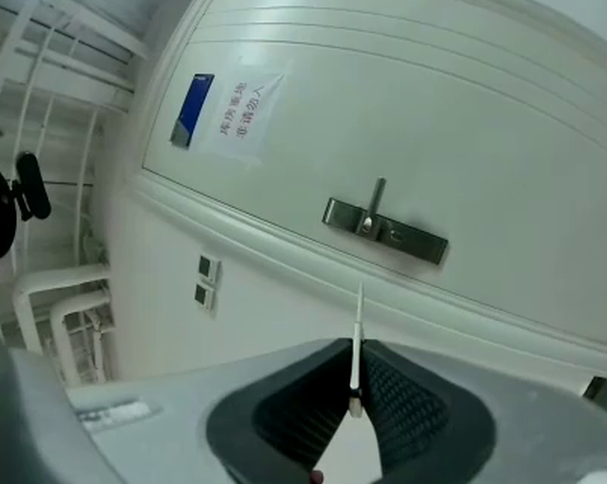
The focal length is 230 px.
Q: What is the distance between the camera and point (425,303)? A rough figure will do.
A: 524 mm
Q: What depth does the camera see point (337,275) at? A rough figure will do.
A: 602 mm
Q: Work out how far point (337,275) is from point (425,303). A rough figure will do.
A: 242 mm
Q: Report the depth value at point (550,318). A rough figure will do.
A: 390 mm
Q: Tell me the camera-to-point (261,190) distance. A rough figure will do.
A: 669 mm
